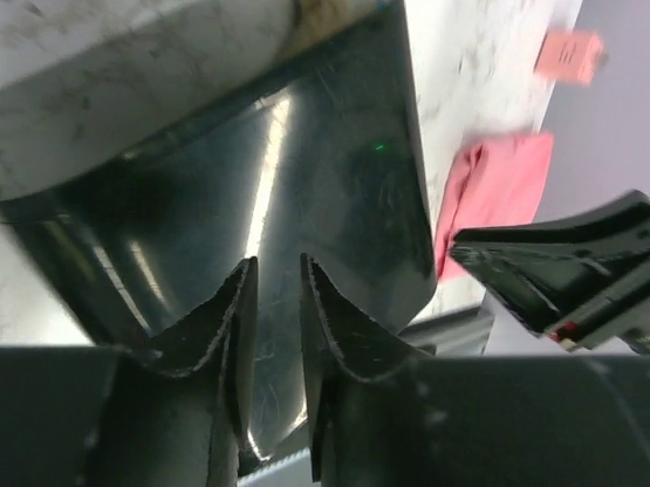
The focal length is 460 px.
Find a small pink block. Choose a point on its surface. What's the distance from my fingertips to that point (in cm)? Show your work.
Where the fingertips would meet: pixel (276, 265), depth ≈ 14.9 cm
Small pink block: pixel (570, 56), depth ≈ 63.0 cm
Ahead = object depth - fingertip depth = 63.0 - 14.9 = 48.1 cm
Right of the fingertips ≈ 40.2 cm
Down from the fingertips ≈ -22.8 cm
Distance = √(ahead² + right² + down²) = √(48.1² + 40.2² + (-22.8)²) = 66.7 cm
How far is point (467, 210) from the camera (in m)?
0.628
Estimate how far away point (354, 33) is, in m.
0.196
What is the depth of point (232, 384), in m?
0.079
